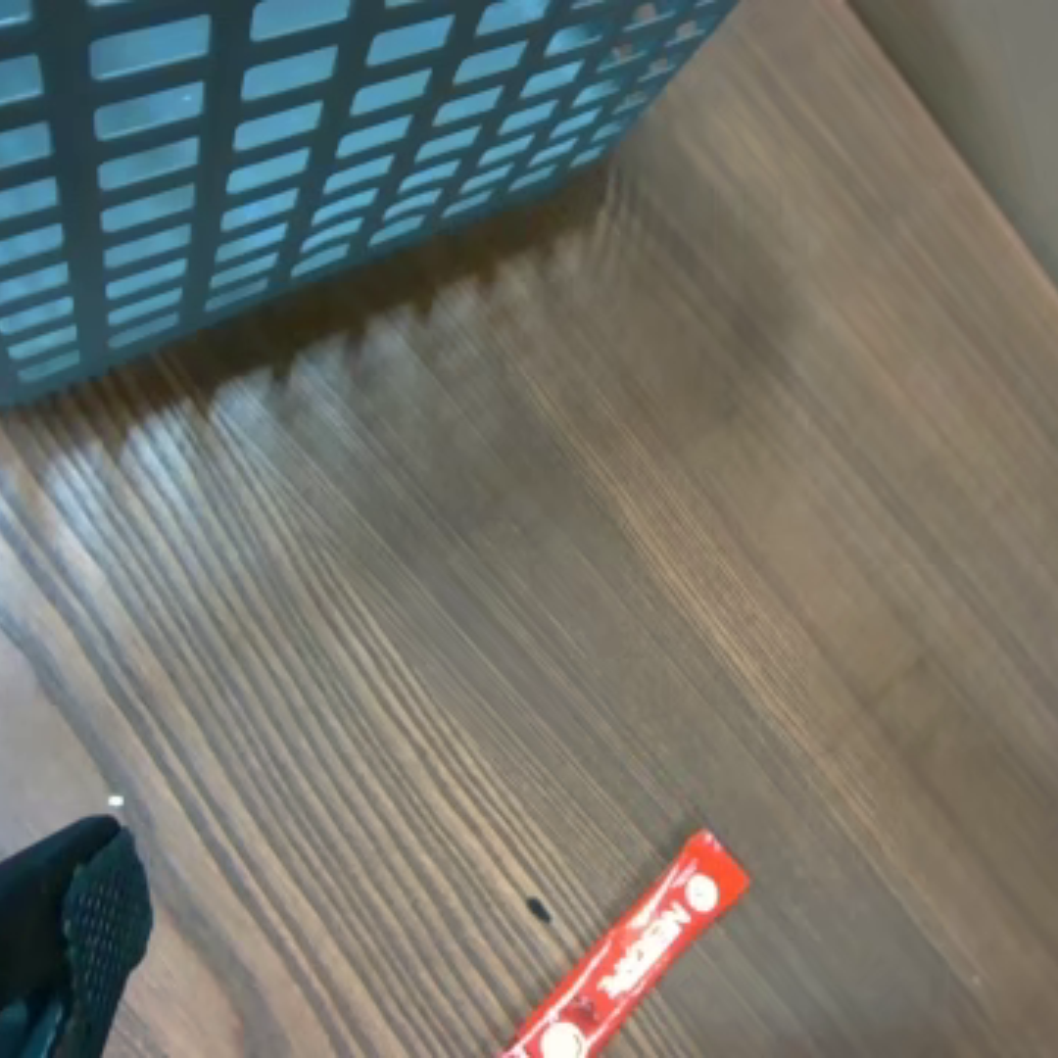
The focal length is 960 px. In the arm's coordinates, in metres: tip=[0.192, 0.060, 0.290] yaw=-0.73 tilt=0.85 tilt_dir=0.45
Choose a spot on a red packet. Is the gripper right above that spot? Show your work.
Red packet: pixel (700, 886)
Where the gripper would land: (297, 840)
Gap right in the image: about 0.170 m
Gap up in the image: about -0.018 m
Image right, in the arm's axes = (cos(yaw), sin(yaw)) = (cos(-0.73), sin(-0.73)) = (0.745, -0.667)
Image up, in the arm's axes = (-sin(yaw), cos(yaw)) = (0.667, 0.745)
Move = gap right * image right + gap up * image up = 0.170 * (0.745, -0.667) + (-0.018) * (0.667, 0.745) = (0.115, -0.127) m
Target = tip + move = (0.192, 0.060) + (0.115, -0.127) = (0.307, -0.067) m
Length of the move = sqrt(0.115^2 + (-0.127)^2) = 0.171 m
Lined up (within 0.02 m)? 0.171 >= 0.02, so no
